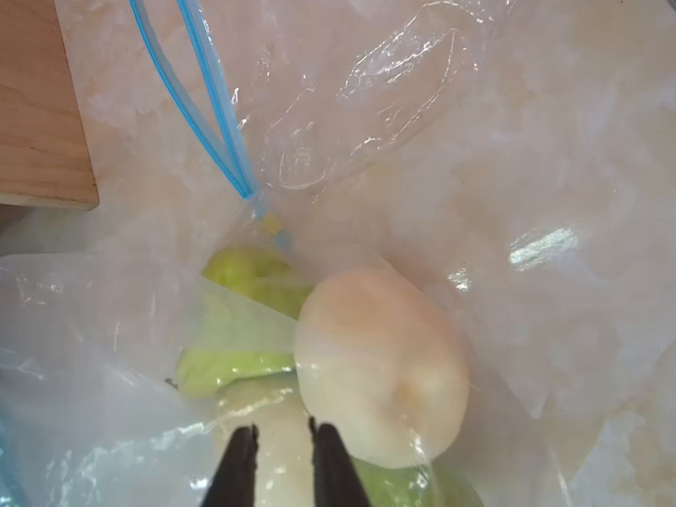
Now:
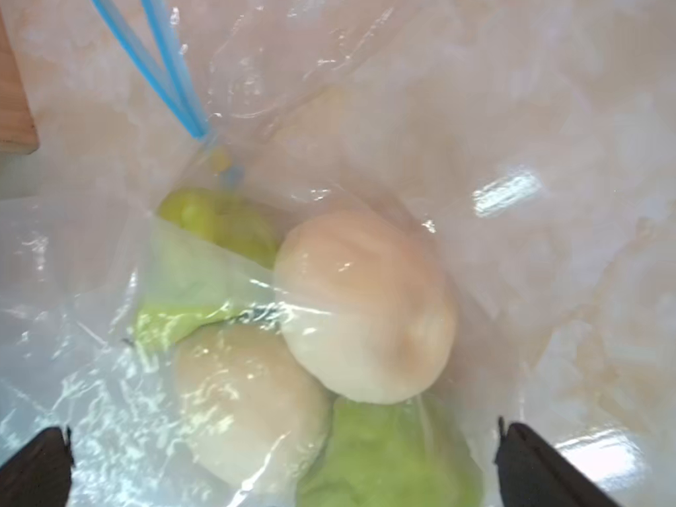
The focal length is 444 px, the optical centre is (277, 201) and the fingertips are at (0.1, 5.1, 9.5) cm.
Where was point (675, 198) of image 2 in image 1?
out of view
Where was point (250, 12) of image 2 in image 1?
[302, 91]
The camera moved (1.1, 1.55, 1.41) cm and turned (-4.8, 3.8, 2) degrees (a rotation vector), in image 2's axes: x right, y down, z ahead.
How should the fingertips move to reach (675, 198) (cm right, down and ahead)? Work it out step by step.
Match in image 1: out of view, so can't triangulate
Depth ≈ 19.8 cm
Right of the camera = (x - centre x) · depth / focal length = (675 - 277) · 19.8 / 444 = 17.7 cm
Down from the camera = (y - centre y) · depth / focal length = (198 - 201) · 19.8 / 444 = -0.1 cm
Offset = (right, down, depth) - fingertips = (17.7, -0.1, 19.8) - (0.1, 5.1, 9.5) = (17.6, -5.2, 10.3) cm
Between the fingers? no
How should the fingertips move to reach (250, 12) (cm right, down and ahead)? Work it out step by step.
Match in image 1: (302, 91)
Lens distortion: small, but non-square pixels can throw off triangulation
Depth ≈ 27.3 cm
Right of the camera ≈ -1.7 cm
Down from the camera ≈ -10.8 cm
Offset = (right, down, depth) - fingertips = (-1.7, -10.8, 27.3) - (0.1, 5.1, 9.5) = (-1.8, -15.9, 17.8) cm
Between the fingers? no
